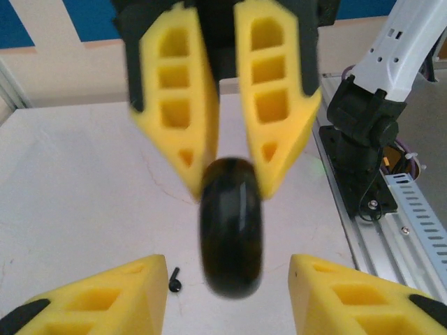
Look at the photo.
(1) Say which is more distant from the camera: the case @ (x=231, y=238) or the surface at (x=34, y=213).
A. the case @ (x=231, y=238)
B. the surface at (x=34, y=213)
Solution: B
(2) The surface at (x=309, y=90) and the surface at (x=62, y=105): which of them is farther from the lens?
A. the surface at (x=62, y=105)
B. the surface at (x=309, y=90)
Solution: A
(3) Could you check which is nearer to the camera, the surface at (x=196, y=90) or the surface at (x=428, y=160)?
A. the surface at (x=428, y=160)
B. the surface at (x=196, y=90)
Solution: B
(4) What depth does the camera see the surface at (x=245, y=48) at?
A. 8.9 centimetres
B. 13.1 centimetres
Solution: A
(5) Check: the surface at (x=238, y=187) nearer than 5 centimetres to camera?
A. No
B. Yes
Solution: A
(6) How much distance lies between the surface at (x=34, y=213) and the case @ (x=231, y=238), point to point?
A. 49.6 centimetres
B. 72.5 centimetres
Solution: A
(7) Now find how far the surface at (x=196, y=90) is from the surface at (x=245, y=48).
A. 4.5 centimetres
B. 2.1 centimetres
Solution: B
